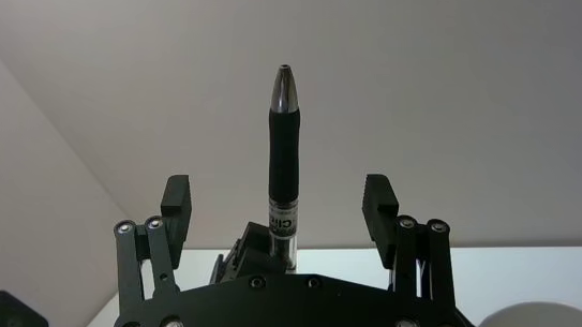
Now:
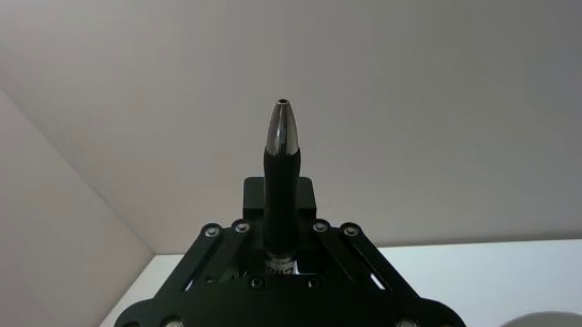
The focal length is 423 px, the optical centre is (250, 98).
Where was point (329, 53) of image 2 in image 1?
[341, 58]
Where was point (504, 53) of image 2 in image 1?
[506, 65]
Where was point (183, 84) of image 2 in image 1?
[197, 81]
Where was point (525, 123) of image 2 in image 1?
[523, 133]
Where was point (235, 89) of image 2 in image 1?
[247, 88]
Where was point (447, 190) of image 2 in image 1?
[446, 194]
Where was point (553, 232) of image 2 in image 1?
[545, 239]
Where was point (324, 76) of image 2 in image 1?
[334, 80]
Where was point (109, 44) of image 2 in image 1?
[128, 39]
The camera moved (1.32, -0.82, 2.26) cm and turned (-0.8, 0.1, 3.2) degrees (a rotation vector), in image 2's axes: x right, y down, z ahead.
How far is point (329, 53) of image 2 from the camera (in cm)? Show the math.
Match in image 1: (341, 58)
Lens distortion: small
Without the rotation = (341, 58) rotated by (0.8, -0.1, -3.2) degrees = (338, 47)
Shift in x = 338 - 329 = 9 px, too small to triangulate
Depth by eye ~ 39.9 cm
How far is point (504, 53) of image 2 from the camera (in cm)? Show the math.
Match in image 1: (506, 65)
Lens distortion: small
Without the rotation = (506, 65) rotated by (0.8, -0.1, -3.2) degrees = (503, 45)
Shift in y = 45 - 53 = -8 px, too small to triangulate
Depth by eye ~ 31.7 cm
